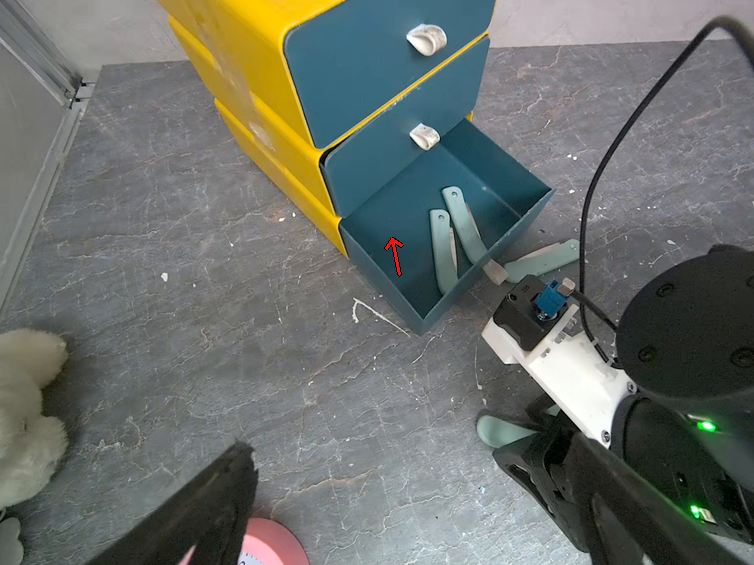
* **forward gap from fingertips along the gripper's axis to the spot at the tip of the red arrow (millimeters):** 281
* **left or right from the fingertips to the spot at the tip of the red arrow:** left
